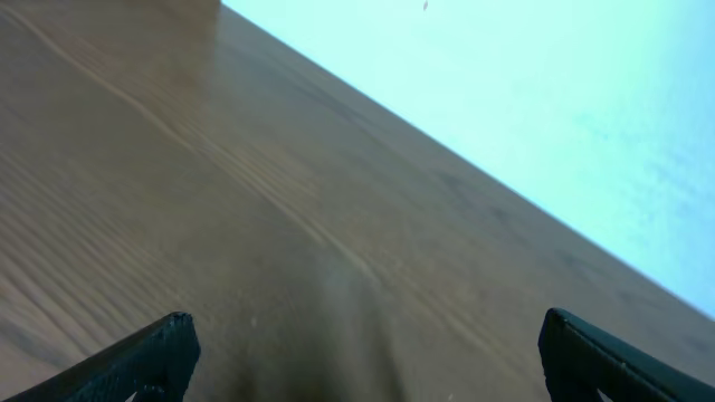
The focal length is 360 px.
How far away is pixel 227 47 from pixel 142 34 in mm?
114

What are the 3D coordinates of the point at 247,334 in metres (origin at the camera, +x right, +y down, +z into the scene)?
(-0.077, 0.091, 0.248)

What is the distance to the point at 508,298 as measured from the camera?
0.391 metres

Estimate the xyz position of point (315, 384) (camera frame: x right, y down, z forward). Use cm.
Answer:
(-3.0, 12.3, 24.2)

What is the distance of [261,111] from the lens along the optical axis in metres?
0.464

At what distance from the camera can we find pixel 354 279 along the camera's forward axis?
0.322 metres

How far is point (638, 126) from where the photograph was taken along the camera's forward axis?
477mm

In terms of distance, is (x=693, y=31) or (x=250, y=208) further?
(x=693, y=31)

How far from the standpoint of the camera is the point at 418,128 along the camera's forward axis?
60.1 cm

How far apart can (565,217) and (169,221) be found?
1.819ft

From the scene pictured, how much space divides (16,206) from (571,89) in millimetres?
595

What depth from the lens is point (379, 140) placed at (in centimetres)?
53.1

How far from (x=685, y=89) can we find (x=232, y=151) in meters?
0.544

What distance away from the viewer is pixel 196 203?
310 mm

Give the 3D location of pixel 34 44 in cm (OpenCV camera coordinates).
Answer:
(-34.0, -16.4, 37.5)

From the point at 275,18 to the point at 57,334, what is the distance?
21.85 inches

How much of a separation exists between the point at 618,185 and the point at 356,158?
38.1 cm

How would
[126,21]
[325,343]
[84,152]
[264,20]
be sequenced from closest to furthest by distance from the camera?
1. [325,343]
2. [84,152]
3. [126,21]
4. [264,20]

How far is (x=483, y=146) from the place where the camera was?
56.9cm

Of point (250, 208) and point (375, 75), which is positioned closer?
point (250, 208)

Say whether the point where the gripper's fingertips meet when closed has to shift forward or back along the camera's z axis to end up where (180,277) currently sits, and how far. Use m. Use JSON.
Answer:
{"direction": "forward", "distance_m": 0.162}

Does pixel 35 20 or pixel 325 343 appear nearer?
pixel 325 343

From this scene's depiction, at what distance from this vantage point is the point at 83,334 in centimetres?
20.8

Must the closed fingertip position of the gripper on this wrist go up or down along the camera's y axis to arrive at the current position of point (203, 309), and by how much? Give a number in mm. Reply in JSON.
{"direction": "down", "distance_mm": 40}

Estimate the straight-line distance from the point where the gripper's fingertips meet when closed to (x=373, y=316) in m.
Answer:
0.216

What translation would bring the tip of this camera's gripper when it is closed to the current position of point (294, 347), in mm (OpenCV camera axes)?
(-45, 69, 159)

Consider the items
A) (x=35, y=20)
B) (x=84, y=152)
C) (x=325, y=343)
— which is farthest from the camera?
(x=35, y=20)
